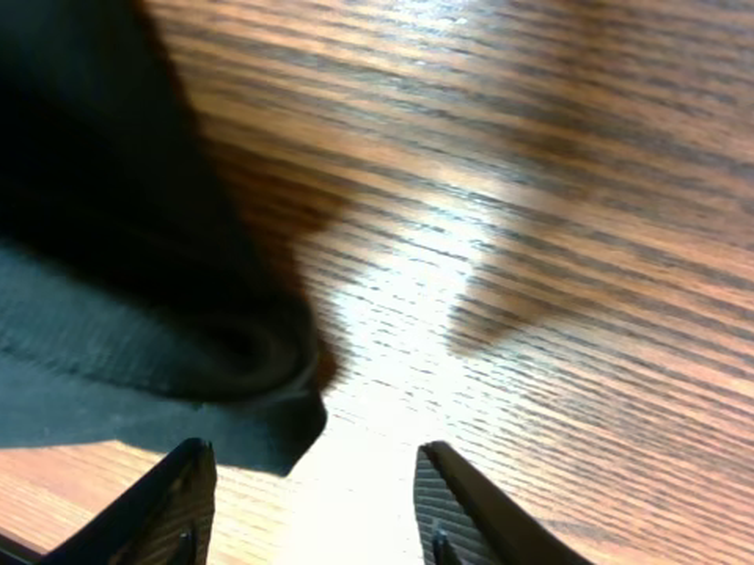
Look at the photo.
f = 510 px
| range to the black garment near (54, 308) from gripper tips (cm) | 6 |
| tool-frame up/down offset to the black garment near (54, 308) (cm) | up: 2 |
